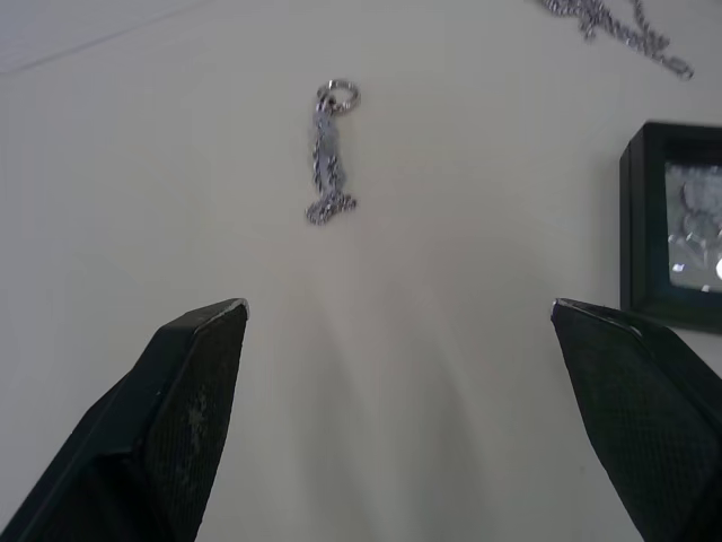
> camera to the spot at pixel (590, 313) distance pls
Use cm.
8.6 cm.
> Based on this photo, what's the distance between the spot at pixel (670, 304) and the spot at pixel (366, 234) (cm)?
10.5 cm.
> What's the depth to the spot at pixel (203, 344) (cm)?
7.4 cm.
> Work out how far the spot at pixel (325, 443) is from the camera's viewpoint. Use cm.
14.5 cm.
